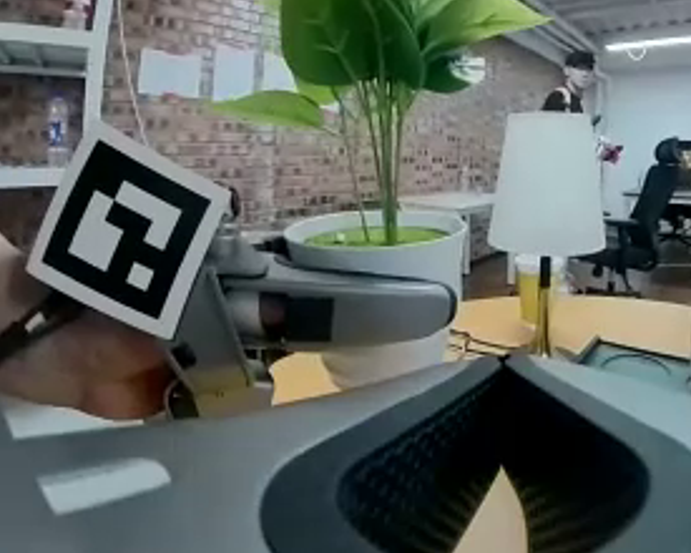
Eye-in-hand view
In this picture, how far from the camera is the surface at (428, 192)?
296.5cm
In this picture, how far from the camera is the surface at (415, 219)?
26.4cm
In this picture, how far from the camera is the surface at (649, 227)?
170.7cm
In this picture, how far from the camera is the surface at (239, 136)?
208.1cm
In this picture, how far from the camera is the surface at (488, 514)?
33.1cm
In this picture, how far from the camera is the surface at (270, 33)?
198.1cm
